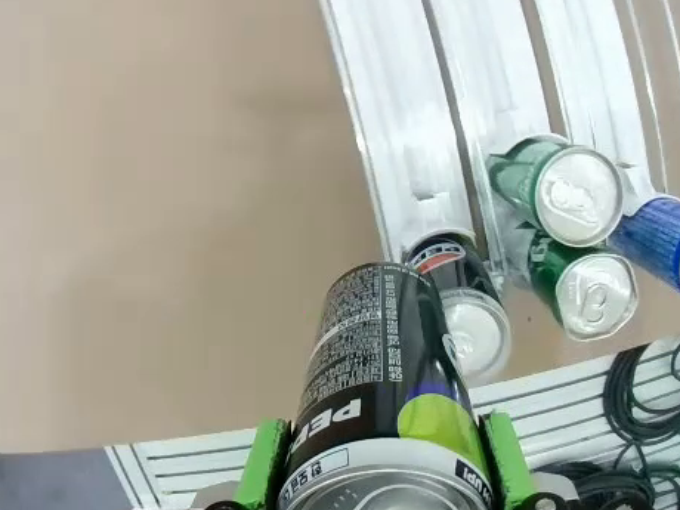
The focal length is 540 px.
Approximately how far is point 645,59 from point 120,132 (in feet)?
1.400

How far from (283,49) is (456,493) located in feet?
1.141

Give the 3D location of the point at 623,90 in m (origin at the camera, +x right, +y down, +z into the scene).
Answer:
(0.221, -0.129, 0.365)

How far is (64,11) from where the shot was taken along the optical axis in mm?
374

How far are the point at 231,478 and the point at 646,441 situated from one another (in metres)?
0.551

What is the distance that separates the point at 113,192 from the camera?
413mm

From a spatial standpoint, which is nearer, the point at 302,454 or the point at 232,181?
the point at 302,454

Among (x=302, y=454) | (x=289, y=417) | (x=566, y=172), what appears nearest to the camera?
(x=302, y=454)

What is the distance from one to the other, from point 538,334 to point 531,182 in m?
0.205

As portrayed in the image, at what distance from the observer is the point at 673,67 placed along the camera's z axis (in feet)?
1.192

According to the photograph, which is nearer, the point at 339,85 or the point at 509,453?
the point at 509,453

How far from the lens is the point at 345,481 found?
10.3 centimetres

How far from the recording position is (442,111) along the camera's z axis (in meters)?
0.378

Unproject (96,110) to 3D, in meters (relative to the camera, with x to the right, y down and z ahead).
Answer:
(-0.195, -0.120, 0.395)

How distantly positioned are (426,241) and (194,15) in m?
0.243

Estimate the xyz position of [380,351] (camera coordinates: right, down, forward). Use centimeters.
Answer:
(1.1, 2.7, 14.8)

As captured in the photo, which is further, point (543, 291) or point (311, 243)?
point (311, 243)

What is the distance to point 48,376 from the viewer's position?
46.3 centimetres

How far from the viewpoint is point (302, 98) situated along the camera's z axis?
0.388m

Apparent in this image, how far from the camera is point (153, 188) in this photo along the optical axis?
41.0cm

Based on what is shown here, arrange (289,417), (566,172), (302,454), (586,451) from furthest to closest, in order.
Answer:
(586,451)
(289,417)
(566,172)
(302,454)

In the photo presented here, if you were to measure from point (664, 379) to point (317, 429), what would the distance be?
63.4cm

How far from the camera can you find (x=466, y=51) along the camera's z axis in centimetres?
36.6
